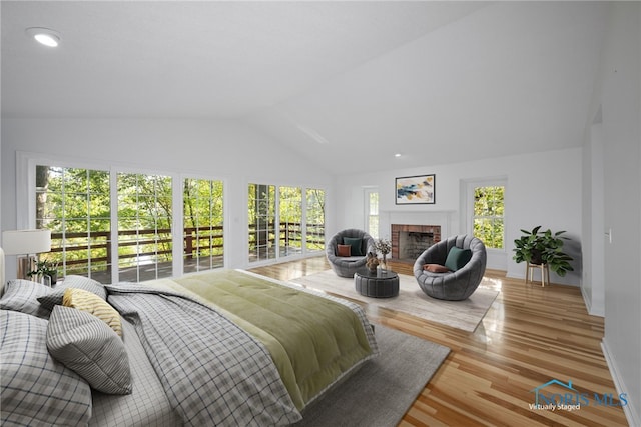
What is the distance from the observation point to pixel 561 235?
14.8 feet

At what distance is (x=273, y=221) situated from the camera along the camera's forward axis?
631 centimetres

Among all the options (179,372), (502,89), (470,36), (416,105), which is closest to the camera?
(179,372)

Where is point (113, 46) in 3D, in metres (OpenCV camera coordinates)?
(-1.57, -1.27, 2.05)

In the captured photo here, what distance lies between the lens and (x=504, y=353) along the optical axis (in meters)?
2.37

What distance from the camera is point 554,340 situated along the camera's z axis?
2598 mm

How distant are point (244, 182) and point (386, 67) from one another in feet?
11.4

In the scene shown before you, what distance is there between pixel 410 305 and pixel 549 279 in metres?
2.85

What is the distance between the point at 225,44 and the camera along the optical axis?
235 centimetres

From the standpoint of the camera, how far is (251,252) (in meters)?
5.85

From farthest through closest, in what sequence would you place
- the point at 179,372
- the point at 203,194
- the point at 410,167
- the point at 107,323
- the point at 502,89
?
the point at 410,167 > the point at 203,194 > the point at 502,89 > the point at 107,323 > the point at 179,372

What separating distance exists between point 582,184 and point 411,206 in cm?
296

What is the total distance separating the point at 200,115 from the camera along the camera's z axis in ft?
15.1

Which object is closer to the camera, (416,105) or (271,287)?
(271,287)

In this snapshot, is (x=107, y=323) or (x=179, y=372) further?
(x=107, y=323)

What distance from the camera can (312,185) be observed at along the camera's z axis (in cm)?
720

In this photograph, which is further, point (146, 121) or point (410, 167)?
point (410, 167)

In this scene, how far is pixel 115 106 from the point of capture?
337 cm

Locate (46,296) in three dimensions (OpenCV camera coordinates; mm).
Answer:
(-1687, 512, 1668)

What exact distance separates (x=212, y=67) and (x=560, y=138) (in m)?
5.13

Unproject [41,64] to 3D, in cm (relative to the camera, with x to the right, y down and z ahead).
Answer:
(-216, -115, 210)

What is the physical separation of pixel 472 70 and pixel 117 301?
438 centimetres

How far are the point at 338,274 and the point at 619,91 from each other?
4.07 meters
